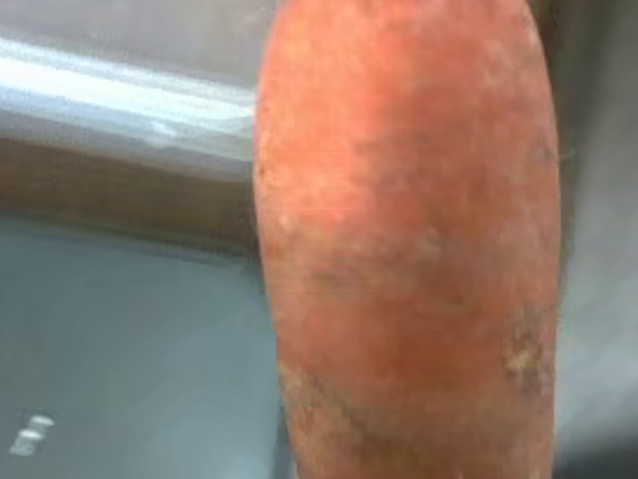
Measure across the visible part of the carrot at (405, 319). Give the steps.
Physical size: about 2.6 cm
Edges: (274, 324), (554, 315)
Size in pixels = sqrt((554 - 274)^2 + (324 - 315)^2) = 280 px
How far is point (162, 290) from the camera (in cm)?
20.3
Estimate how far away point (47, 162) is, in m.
0.20
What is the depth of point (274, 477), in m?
0.21
